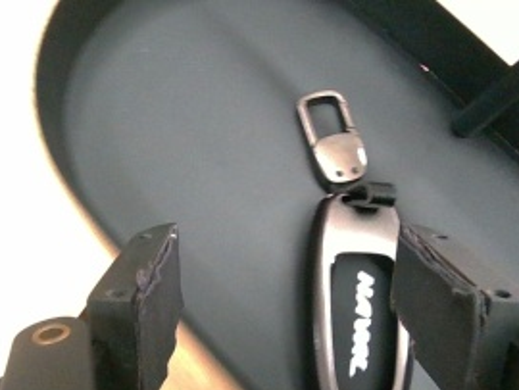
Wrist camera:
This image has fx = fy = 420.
the small metal clip at 337,148 width - 0.020 m
depth order the key fob at 364,358 vs the small metal clip at 337,148 - farther - the small metal clip
the small metal clip at 337,148 span - 0.041 m
